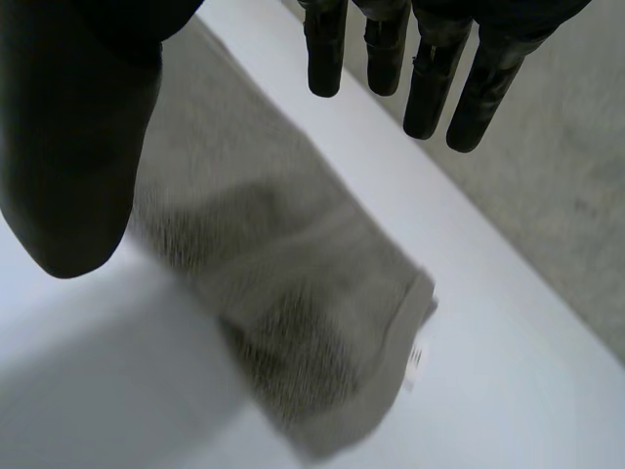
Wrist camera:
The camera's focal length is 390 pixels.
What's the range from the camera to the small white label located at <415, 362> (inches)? 10.6 in
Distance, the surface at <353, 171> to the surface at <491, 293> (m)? 0.204 m
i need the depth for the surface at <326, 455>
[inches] 7.4 in
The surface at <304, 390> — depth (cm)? 20.5 cm
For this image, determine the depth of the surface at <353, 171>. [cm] 41.0 cm
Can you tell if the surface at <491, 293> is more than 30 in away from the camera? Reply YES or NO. NO
